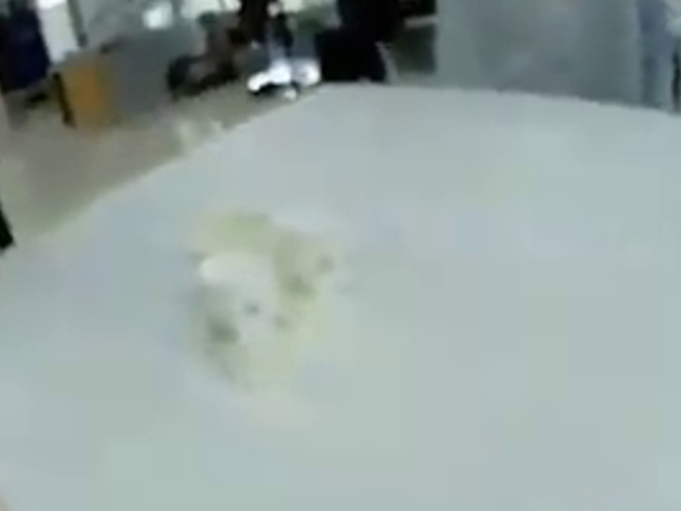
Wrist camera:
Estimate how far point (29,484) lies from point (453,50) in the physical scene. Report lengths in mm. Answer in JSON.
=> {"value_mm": 1101}
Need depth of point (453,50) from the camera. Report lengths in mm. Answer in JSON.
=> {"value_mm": 1105}
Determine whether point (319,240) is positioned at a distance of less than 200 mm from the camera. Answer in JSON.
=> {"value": false}
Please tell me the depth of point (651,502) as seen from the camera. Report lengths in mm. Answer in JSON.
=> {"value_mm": 250}
